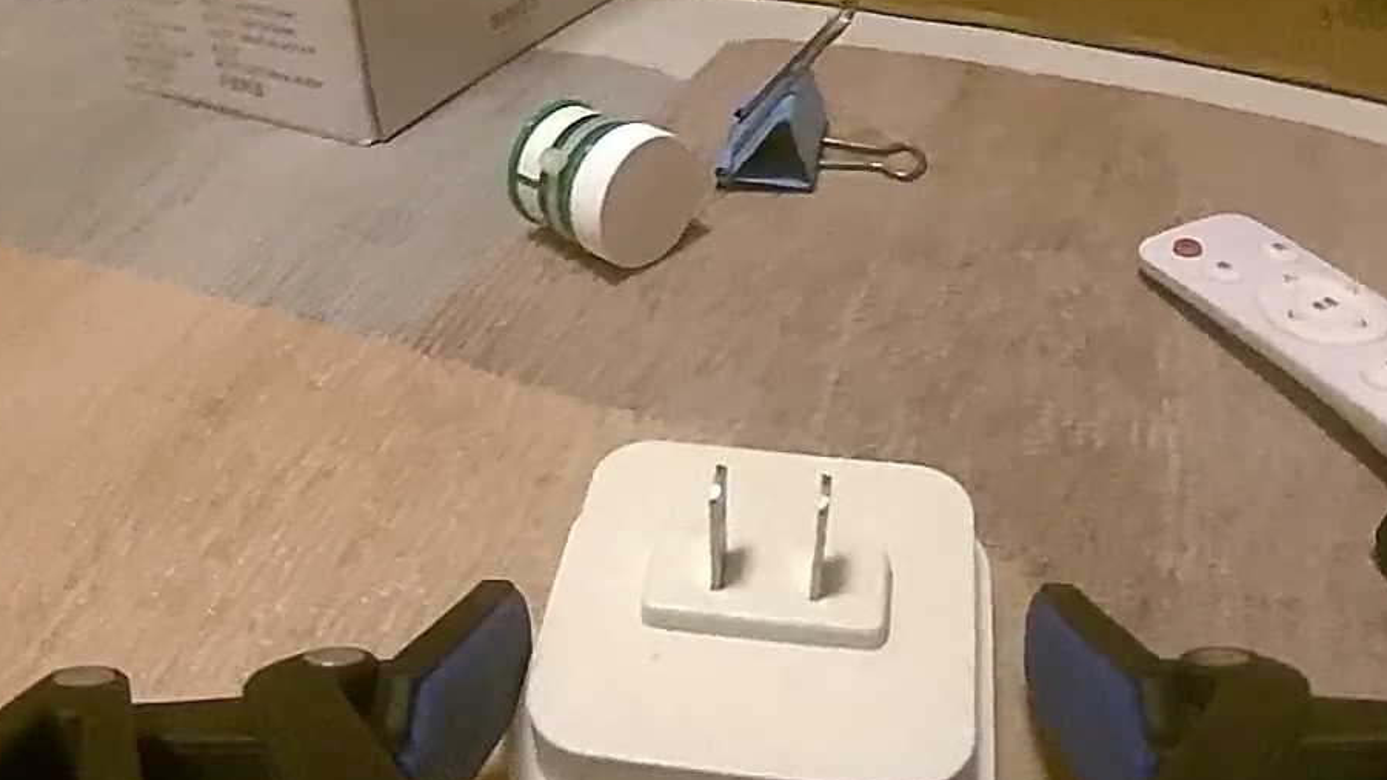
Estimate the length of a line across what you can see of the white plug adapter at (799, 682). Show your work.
Real span: about 5.3 cm
Endpoints: (532, 657), (992, 700)
Span in the image = sqrt((992 - 532)^2 + (700 - 657)^2) = 462 px
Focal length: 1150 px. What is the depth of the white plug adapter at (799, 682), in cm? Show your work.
Distance = focal length * real span / span in the image = 1150 * 5.3 / 462 = 13.2 cm
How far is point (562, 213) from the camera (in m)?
0.24
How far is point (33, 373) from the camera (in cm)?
21.7
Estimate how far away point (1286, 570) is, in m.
0.18
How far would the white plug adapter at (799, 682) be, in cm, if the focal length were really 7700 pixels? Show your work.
Distance = focal length * real span / span in the image = 7700 * 5.3 / 462 = 88.3 cm
